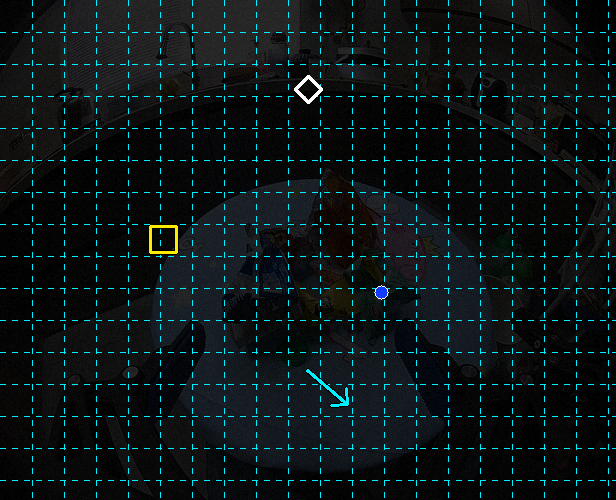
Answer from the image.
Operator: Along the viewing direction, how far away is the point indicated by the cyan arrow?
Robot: ~217 mm
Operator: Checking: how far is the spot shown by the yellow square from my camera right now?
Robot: ~873 mm
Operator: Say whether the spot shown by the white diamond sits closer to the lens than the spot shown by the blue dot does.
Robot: No
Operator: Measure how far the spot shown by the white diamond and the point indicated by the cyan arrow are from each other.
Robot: ~978 mm
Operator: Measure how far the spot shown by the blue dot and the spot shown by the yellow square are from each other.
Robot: ~923 mm
